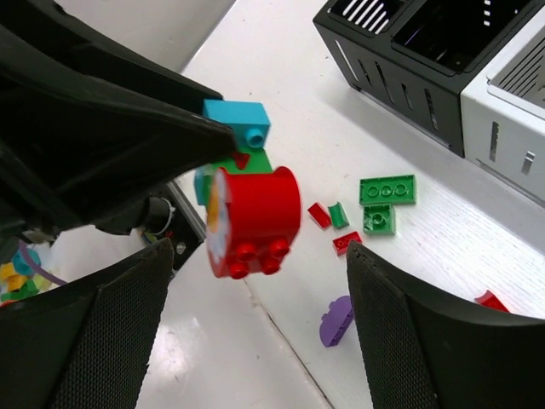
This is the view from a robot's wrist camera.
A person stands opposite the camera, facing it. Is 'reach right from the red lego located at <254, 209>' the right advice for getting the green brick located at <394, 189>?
no
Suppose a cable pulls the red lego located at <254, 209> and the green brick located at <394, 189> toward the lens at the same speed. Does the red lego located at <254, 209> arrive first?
yes
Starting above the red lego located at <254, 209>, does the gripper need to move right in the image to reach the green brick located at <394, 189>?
yes
